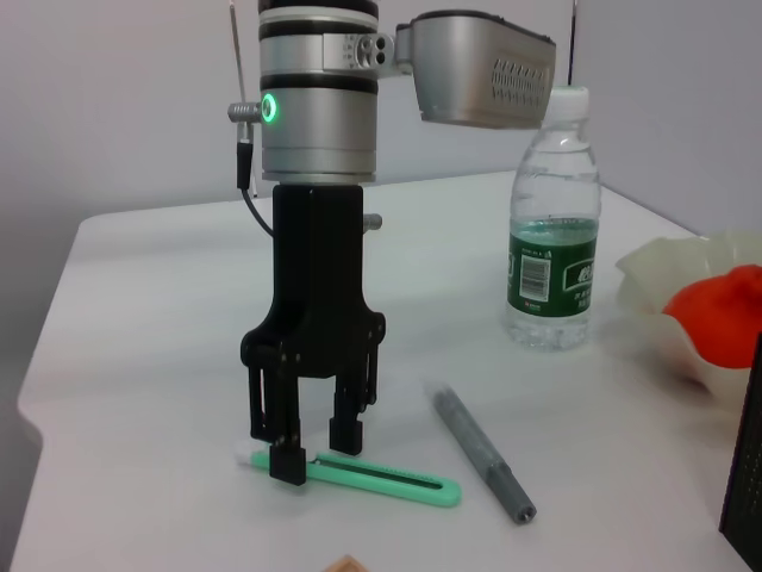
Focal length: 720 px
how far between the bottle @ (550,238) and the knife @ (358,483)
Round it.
Just about 0.21 m.

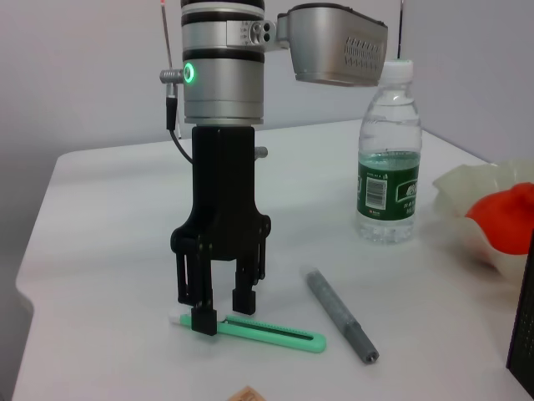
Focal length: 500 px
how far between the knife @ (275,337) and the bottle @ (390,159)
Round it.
Just about 0.21 m.

